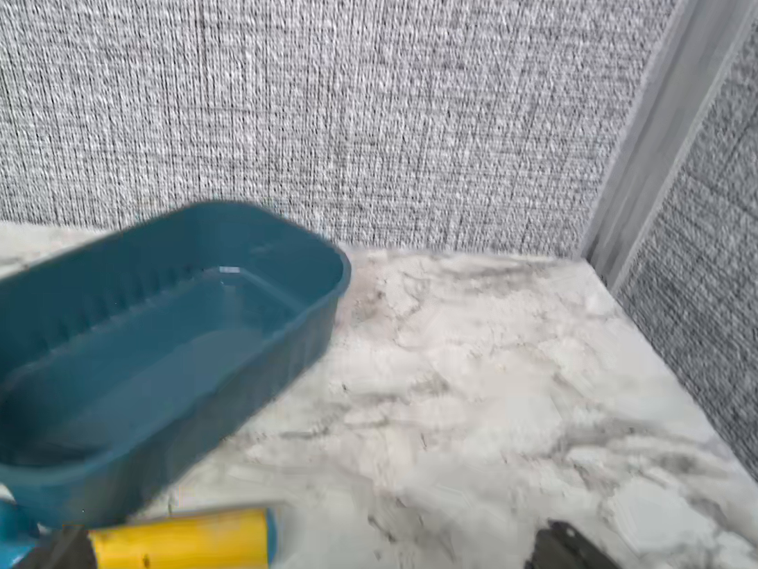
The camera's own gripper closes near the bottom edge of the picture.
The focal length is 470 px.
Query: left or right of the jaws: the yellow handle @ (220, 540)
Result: Left
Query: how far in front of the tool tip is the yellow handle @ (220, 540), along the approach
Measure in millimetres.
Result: 86 millimetres
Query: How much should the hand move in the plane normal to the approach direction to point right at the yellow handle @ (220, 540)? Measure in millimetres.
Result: Left by 45 millimetres; down by 111 millimetres
